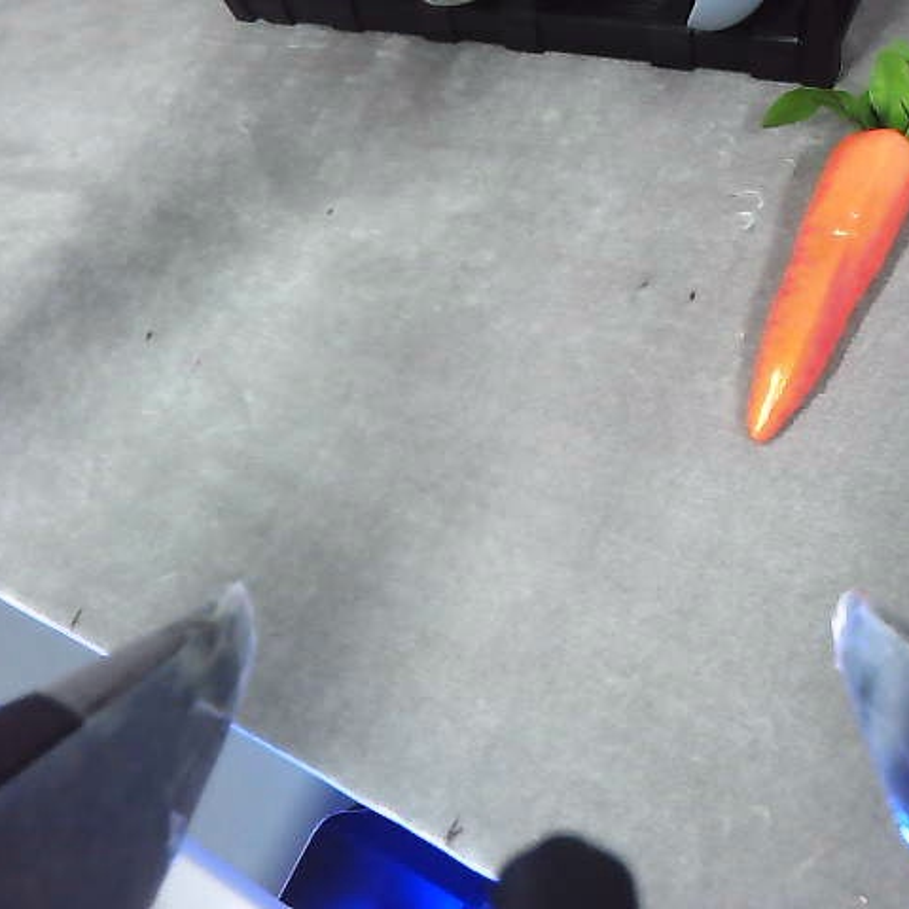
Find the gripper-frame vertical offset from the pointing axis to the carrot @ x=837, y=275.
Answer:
Jog 1.4 cm up.
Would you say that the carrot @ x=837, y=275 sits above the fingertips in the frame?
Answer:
Yes.
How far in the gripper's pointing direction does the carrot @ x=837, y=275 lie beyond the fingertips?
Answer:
Approx. 23.1 cm.
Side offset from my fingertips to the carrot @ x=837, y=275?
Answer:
For the carrot @ x=837, y=275: 11.6 cm to the right.
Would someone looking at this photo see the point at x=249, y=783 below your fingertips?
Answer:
Yes.
